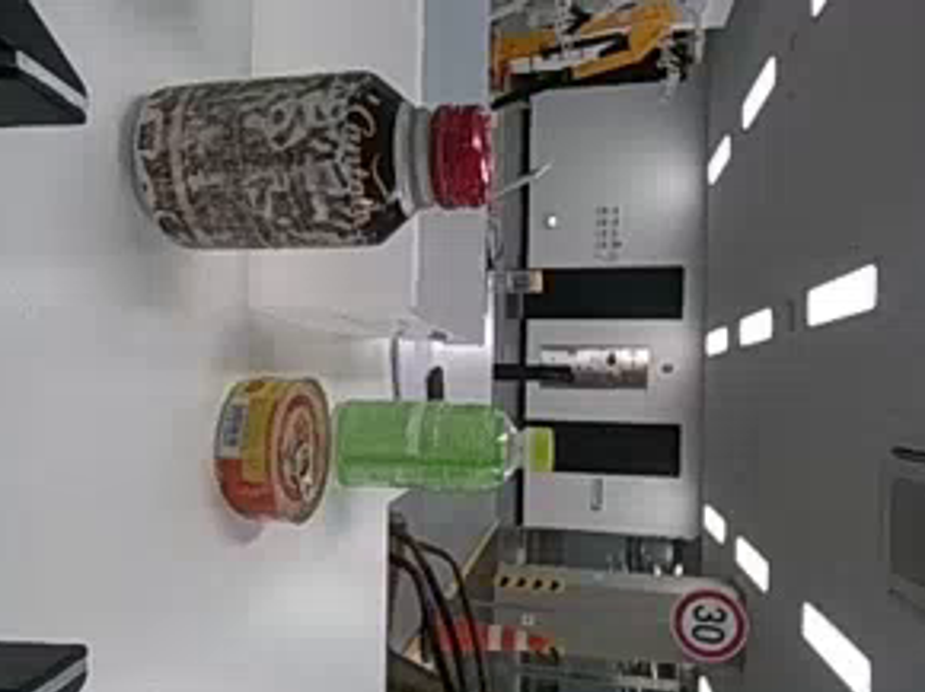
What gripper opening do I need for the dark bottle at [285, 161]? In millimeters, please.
60 mm
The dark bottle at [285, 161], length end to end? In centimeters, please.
13.3 cm
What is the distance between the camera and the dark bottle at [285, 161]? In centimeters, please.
24.6 cm
